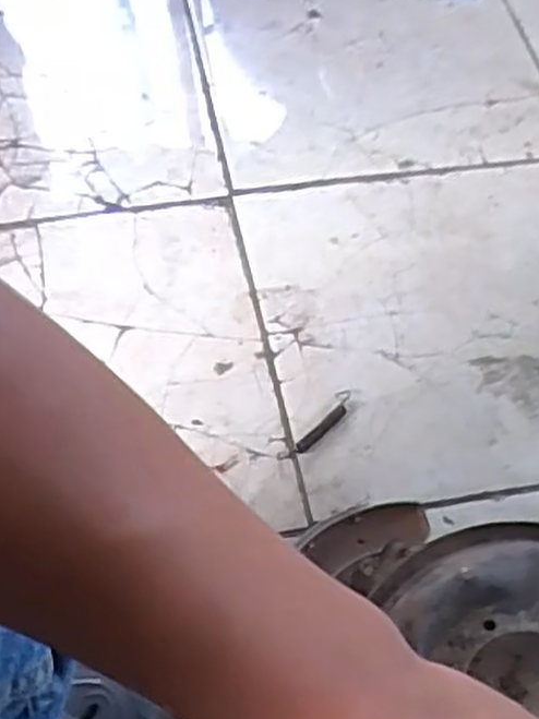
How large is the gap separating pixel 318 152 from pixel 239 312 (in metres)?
0.22

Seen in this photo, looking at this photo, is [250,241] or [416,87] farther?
[416,87]

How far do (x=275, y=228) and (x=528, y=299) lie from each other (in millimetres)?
265

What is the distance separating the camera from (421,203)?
0.92 meters

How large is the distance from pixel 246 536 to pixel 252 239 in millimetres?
725

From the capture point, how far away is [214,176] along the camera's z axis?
0.96m

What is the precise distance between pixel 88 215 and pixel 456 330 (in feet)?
1.29

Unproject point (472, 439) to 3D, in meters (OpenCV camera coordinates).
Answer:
(0.183, 0.072, 0.746)

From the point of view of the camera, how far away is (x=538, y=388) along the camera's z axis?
77.9cm

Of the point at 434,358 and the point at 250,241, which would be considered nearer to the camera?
the point at 434,358

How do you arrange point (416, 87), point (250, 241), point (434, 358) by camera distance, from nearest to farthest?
point (434, 358) < point (250, 241) < point (416, 87)

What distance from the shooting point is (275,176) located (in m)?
0.94

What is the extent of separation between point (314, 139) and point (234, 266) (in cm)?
18.8

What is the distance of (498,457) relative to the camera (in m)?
0.73

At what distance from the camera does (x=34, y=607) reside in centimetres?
19.0

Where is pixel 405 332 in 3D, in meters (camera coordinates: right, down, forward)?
(0.132, -0.024, 0.821)

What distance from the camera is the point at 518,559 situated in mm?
635

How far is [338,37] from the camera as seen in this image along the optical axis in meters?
1.06

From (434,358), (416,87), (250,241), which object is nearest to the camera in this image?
(434,358)

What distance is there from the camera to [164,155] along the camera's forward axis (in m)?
1.02

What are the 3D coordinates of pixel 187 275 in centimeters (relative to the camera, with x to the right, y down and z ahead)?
(-8.1, -7.9, 86.6)

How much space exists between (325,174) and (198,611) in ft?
2.68
